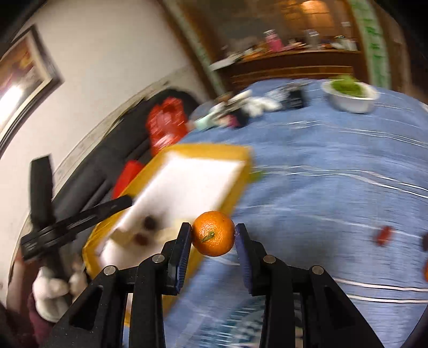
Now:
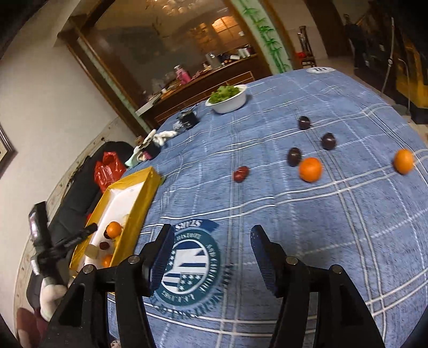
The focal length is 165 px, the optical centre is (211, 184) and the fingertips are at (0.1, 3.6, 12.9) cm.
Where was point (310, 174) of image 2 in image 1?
out of view
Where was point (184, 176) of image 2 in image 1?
[304, 191]
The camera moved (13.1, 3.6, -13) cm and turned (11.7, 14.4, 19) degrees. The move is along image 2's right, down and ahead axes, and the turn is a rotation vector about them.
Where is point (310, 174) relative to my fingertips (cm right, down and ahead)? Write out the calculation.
In image 1: out of view, so can't triangulate
Depth by eye ≈ 18.2 cm
Right of the camera ≈ 12.6 cm
Down from the camera ≈ -1.3 cm
Offset = (right, down, depth) − fingertips = (12.6, -1.3, 18.2) − (0.1, 3.6, 12.9) = (12.5, -4.9, 5.3) cm
Between the fingers? no
